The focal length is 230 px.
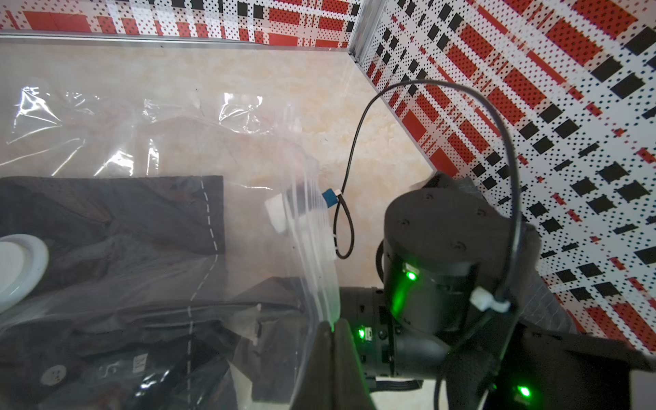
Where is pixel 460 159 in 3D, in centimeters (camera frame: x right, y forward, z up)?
(27.4, 48.8, 8.5)

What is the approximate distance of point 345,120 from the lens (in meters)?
0.442

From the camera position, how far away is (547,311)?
352 mm

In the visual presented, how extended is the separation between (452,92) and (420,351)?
1.559ft

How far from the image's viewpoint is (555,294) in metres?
0.414

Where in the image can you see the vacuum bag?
(270,149)

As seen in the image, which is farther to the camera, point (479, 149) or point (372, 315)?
point (479, 149)

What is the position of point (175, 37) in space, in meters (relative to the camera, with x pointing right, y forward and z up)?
(-0.288, 0.424, 0.285)

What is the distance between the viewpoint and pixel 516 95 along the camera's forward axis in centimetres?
38.3

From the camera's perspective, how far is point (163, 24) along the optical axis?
16.18 inches

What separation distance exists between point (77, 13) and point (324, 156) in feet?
1.404

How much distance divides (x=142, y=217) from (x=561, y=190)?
1.876 ft

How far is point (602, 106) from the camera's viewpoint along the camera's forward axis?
31.1cm

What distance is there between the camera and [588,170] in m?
0.338

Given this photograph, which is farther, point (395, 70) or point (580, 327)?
point (395, 70)

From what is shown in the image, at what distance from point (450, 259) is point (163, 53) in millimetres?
492

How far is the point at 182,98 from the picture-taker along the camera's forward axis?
1.121 feet

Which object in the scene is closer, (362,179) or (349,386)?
(349,386)
